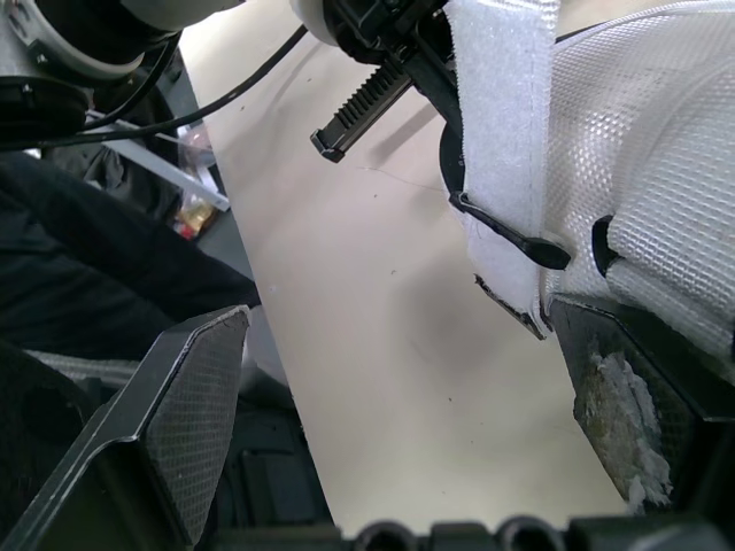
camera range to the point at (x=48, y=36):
0.197 m
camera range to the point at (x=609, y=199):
0.082 m
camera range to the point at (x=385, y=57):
0.156 m
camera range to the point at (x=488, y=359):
0.150 m
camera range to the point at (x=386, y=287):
0.183 m
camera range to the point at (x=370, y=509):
0.155 m
